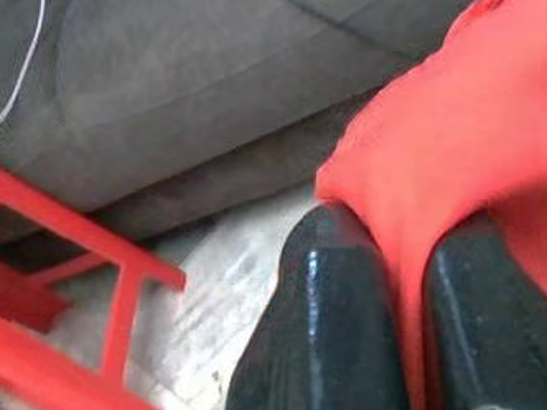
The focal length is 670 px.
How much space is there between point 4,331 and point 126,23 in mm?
409

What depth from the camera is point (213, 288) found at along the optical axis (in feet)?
3.494

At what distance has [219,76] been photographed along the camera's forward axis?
80.3 cm

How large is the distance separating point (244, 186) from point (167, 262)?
264 millimetres

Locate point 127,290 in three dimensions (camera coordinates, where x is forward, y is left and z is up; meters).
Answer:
(1.011, 0.219, -0.131)

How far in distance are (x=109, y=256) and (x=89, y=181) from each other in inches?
4.84

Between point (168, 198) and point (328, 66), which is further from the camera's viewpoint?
point (168, 198)

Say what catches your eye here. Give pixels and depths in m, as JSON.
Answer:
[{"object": "red pillow", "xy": [528, 163], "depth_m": 0.085}]

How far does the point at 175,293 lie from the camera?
1.108 meters

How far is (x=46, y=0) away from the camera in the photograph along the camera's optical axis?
0.977m

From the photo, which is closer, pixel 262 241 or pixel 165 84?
pixel 165 84

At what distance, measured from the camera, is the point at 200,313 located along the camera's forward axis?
41.39 inches

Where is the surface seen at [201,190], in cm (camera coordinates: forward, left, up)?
(99.3, 10.5, 2.0)

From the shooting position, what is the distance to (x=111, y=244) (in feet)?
3.352

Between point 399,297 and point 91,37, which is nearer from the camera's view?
point 399,297

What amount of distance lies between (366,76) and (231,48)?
6.21 inches

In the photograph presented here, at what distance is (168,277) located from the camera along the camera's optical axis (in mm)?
1086

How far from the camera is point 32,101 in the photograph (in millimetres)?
908
